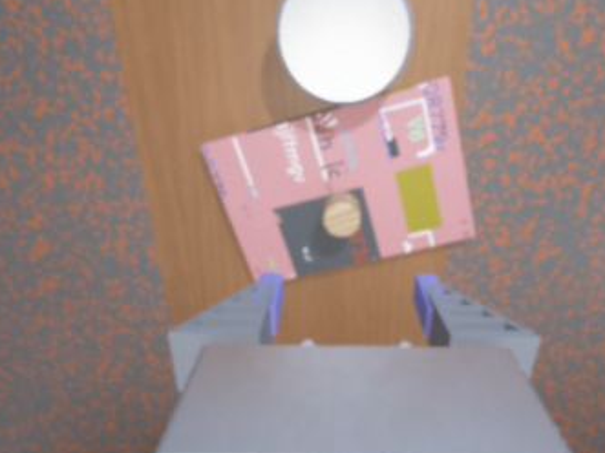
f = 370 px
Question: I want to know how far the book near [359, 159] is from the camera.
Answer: 267mm from the camera.

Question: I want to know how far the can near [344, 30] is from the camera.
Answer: 207mm from the camera.

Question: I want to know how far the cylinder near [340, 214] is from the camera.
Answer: 262mm from the camera.

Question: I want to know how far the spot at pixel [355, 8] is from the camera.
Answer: 201mm from the camera.

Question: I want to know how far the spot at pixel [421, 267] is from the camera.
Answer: 312mm from the camera.

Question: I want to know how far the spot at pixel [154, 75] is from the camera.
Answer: 266mm from the camera.

